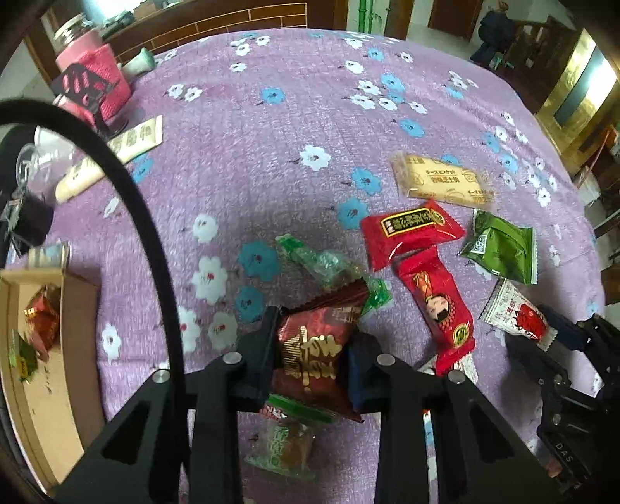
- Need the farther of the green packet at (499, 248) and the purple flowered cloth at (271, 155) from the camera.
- The purple flowered cloth is deeper.
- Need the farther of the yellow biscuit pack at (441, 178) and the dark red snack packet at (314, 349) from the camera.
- The yellow biscuit pack is deeper.
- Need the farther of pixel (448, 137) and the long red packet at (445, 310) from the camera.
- Pixel (448, 137) is deeper.
